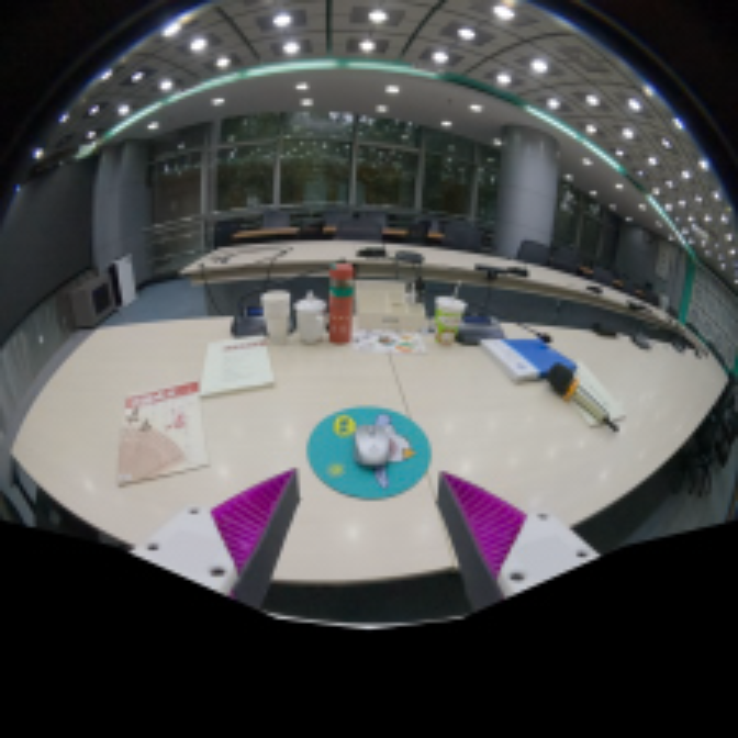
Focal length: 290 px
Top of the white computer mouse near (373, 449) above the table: 0.040 m
